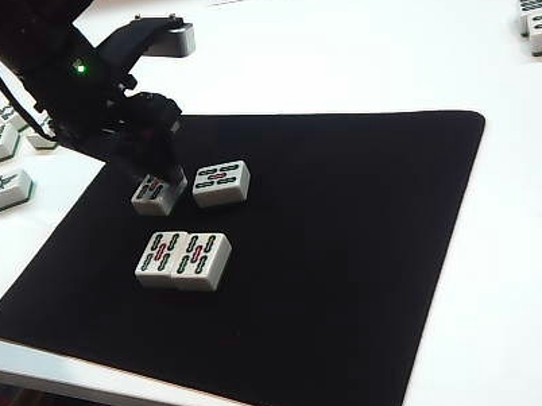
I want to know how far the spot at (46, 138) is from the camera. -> Roughly 524 mm.
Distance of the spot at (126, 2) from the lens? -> Roughly 951 mm.
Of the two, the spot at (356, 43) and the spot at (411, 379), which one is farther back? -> The spot at (356, 43).
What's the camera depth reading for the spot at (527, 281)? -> Roughly 387 mm.
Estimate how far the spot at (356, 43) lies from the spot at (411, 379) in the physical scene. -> Roughly 396 mm.
